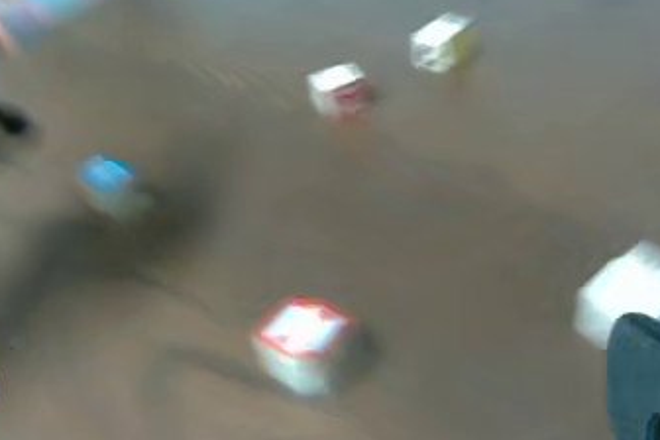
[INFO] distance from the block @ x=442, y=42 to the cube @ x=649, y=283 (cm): 28
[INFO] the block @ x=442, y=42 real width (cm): 5
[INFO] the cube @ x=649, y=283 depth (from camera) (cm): 28
